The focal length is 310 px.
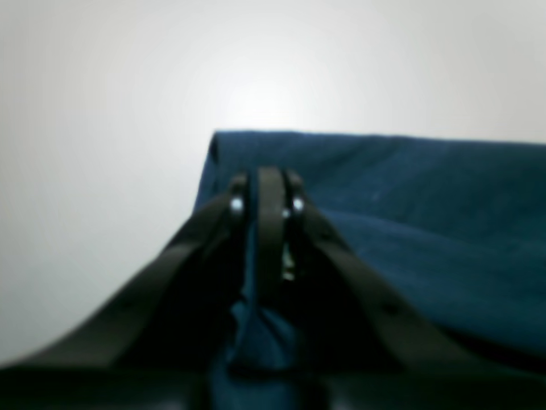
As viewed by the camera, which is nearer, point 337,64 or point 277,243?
point 277,243

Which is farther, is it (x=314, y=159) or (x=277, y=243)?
(x=314, y=159)

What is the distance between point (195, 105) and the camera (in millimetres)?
153

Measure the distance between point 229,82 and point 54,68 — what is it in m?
0.095

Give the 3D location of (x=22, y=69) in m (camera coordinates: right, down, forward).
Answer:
(-0.134, -0.073, 0.158)

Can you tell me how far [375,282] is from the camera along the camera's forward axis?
7.2cm

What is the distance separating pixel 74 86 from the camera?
0.510 feet

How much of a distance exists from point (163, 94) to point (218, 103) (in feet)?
0.095

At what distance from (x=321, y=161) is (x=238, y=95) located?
0.177 feet

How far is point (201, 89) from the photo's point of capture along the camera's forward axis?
0.155m

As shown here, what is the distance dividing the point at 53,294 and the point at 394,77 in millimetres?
190

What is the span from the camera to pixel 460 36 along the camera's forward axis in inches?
6.32

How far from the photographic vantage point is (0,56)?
0.160 m

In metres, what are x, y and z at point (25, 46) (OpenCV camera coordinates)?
(-0.135, -0.086, 0.162)

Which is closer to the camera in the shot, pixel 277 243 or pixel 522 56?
pixel 277 243

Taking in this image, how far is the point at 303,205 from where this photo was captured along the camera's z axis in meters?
0.102

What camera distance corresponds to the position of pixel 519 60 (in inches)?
6.18

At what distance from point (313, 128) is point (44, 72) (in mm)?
145

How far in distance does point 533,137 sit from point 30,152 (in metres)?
0.242

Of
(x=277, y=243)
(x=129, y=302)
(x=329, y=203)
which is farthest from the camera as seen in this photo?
(x=329, y=203)

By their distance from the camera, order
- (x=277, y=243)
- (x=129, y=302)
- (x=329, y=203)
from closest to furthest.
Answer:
(x=129, y=302) → (x=277, y=243) → (x=329, y=203)

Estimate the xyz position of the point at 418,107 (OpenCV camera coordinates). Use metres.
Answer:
(0.070, -0.046, 0.152)

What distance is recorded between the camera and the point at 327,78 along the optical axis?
15.5 cm
